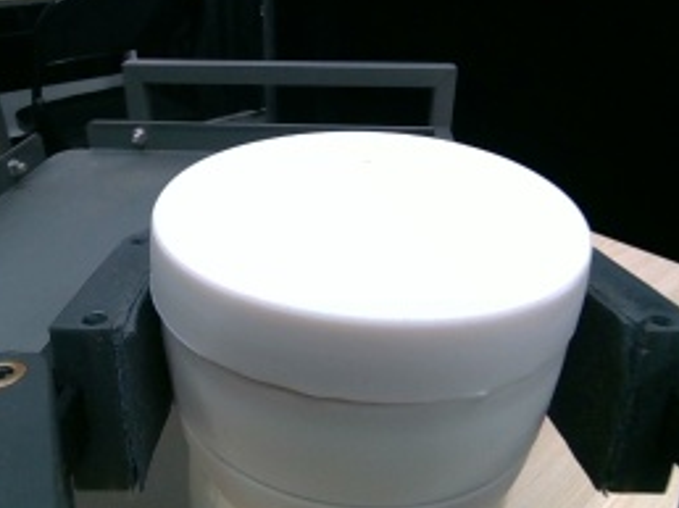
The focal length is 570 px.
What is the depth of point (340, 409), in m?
0.06
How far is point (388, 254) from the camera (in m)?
0.07
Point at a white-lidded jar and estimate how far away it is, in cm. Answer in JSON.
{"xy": [369, 356], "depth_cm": 5.8}
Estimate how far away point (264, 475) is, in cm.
7.1
